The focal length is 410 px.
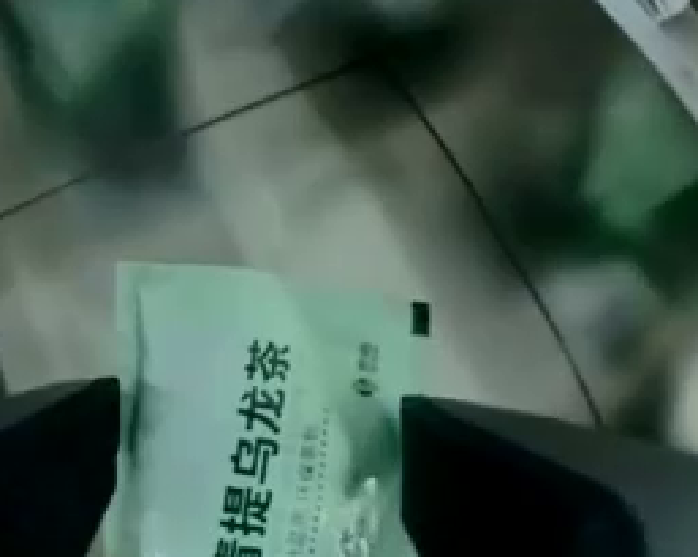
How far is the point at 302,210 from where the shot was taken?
127 millimetres

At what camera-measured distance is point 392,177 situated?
132 millimetres

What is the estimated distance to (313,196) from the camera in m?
0.13

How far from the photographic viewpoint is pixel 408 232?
13.1 cm

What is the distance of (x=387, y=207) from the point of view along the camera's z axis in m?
0.13

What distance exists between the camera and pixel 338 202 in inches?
5.07

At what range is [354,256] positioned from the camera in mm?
128

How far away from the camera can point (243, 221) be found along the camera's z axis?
123 mm
